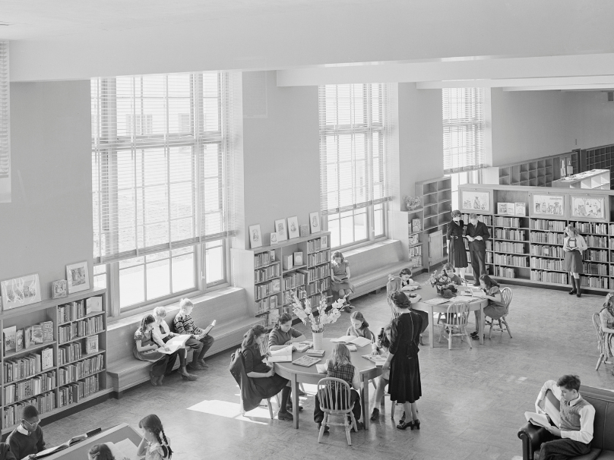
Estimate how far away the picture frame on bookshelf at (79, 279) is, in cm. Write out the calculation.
Endpoints: (76, 263), (79, 291)
Physical span ~ 33.5 cm
Span in pixels = sqrt((79 - 76)**2 + (291 - 263)**2) = 28 px
Focal length ~ 810 px
Distance from the camera = focal length * physical span / span in pixels = 810 * 33.5 / 28 = 969.1 cm
